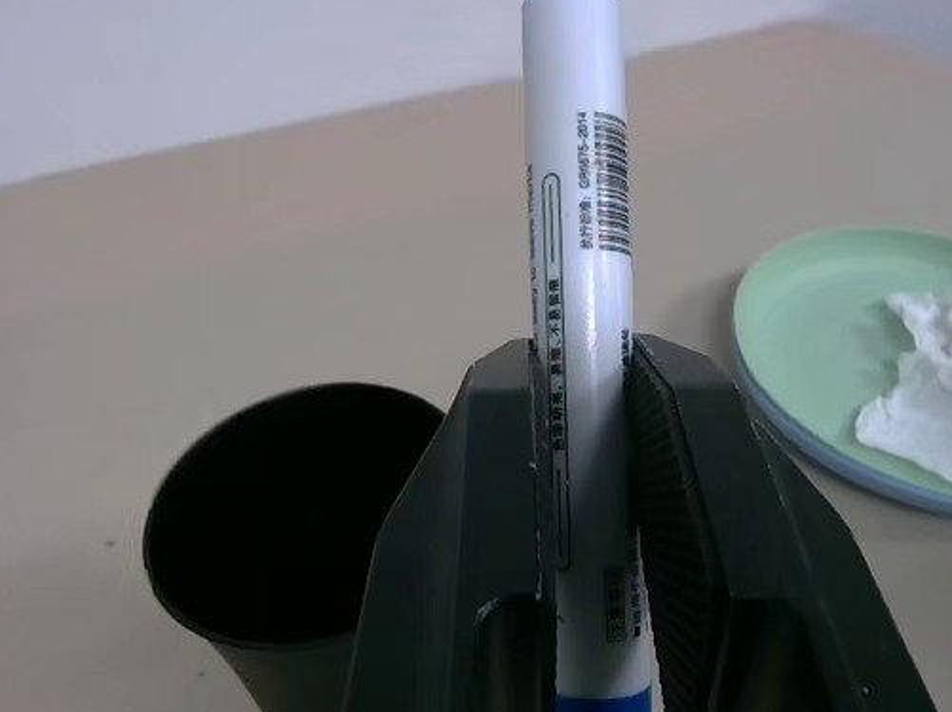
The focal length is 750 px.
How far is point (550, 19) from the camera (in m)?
0.104
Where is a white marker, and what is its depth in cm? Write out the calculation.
Pixel: (569, 16)
Edges: (536, 346), (627, 342)
Apparent span = sqrt((627 - 536)^2 + (346 - 342)^2) = 91 px
True span ≈ 1.2 cm
Distance from the camera = focal length * true span / apparent span = 750 * 1.2 / 91 = 9.9 cm
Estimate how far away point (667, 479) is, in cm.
7.2
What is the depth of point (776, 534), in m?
0.062
